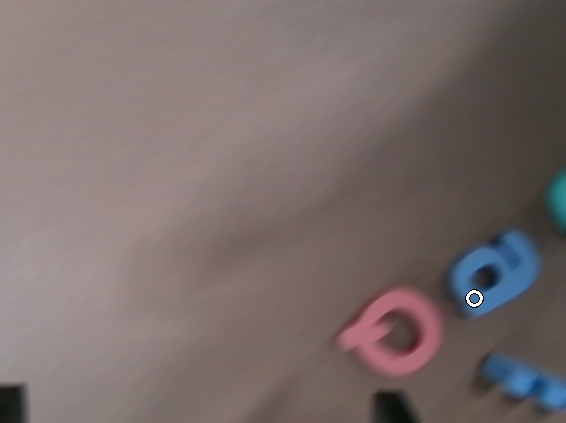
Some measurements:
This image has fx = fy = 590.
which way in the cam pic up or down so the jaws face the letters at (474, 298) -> up
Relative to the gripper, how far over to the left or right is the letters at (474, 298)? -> right: 101 millimetres
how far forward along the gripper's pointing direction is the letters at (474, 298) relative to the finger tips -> about 60 millimetres
